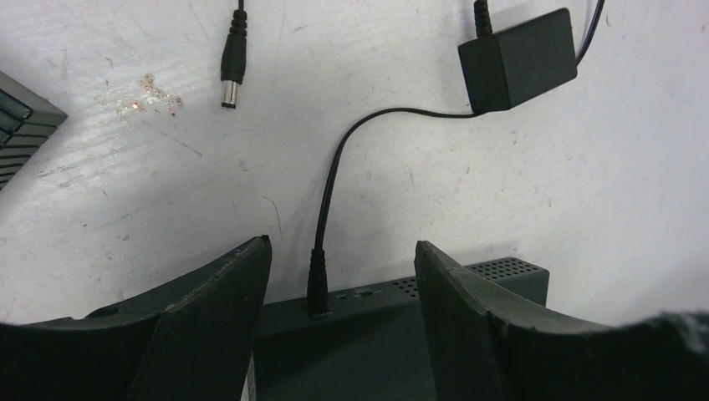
| required lateral move for the black adapter block at pixel 517,62 | right |
| the black adapter block at pixel 517,62 offset from the fingertips along pointing direction | 72 millimeters |
| required lateral move for the plug at pixel 235,48 | left |
| gripper advance to level with the plug at pixel 235,48 | 44 millimeters |
